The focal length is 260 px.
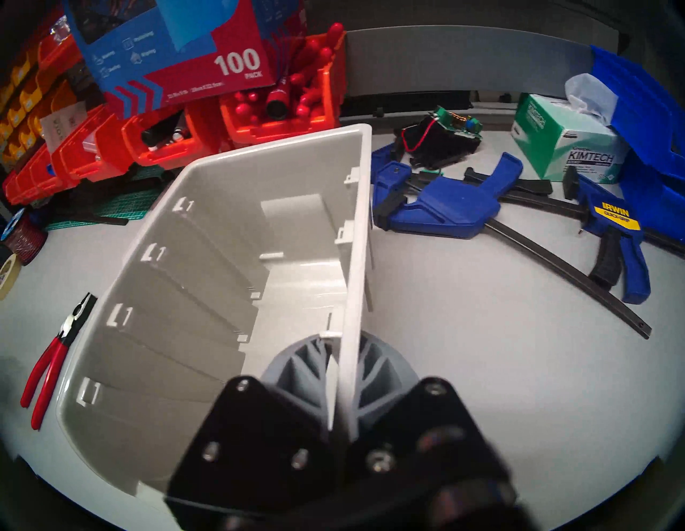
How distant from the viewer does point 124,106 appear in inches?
8.43

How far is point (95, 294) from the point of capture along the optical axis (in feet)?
1.005

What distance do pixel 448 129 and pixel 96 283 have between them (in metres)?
0.512

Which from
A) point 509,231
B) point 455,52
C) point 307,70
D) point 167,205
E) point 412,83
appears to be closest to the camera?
point 167,205

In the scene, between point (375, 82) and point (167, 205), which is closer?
point (167, 205)

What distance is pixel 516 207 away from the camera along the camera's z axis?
0.275 metres

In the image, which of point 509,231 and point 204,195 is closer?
point 204,195

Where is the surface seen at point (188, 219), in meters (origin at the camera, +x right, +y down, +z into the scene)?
(-0.107, -0.031, 0.179)

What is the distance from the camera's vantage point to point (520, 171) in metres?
0.268

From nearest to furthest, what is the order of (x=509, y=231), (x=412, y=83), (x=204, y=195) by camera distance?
(x=204, y=195), (x=509, y=231), (x=412, y=83)

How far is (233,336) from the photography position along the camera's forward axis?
0.679ft

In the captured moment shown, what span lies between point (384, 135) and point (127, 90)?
347 mm

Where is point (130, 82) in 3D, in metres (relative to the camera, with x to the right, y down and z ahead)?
(-0.192, -0.167, 0.192)

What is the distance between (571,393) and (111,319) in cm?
31.1

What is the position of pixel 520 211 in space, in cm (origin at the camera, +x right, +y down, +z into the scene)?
(20.5, -5.8, 27.1)

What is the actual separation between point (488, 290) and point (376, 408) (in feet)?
0.661

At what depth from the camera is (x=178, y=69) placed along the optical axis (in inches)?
7.38

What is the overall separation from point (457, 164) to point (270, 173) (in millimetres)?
266

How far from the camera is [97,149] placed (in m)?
0.267

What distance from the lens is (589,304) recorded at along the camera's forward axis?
199 mm

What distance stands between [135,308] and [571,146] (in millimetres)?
434

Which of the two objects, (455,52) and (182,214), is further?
(455,52)

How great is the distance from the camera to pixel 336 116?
0.230 m
